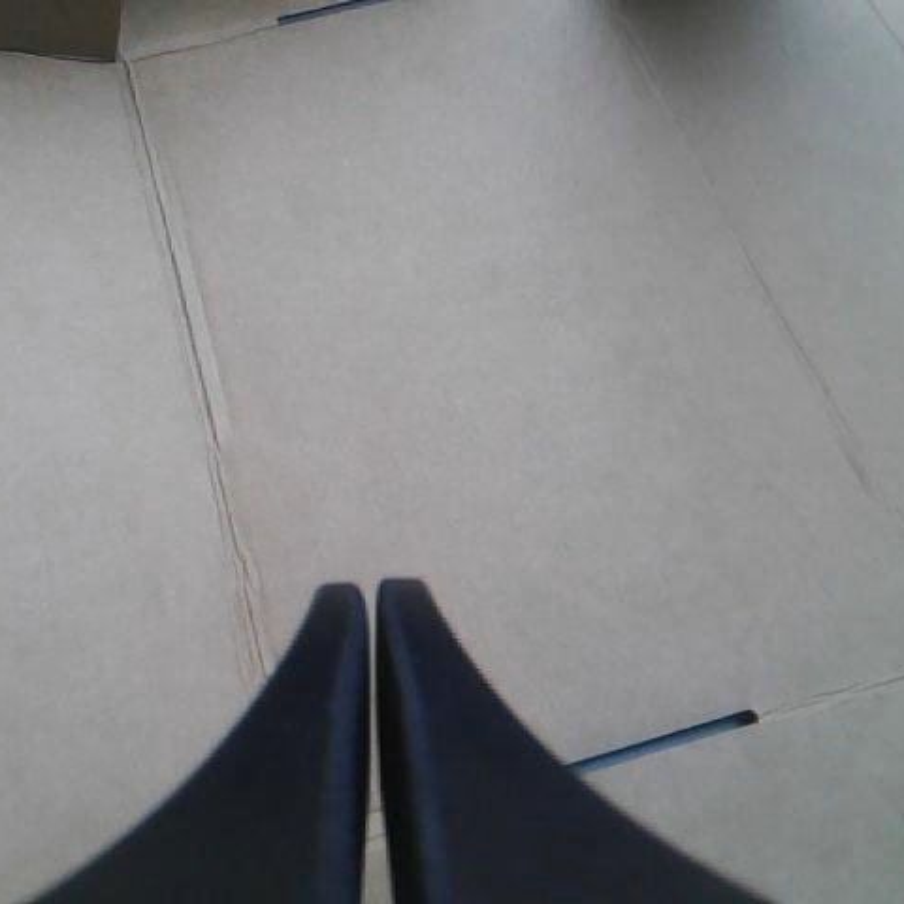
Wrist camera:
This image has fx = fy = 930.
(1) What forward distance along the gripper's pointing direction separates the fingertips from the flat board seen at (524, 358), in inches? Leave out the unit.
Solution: 9.1
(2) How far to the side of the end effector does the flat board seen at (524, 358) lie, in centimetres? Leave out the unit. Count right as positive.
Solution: 6.1
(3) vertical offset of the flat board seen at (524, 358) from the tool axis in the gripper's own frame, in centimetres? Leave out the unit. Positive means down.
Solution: 3.6
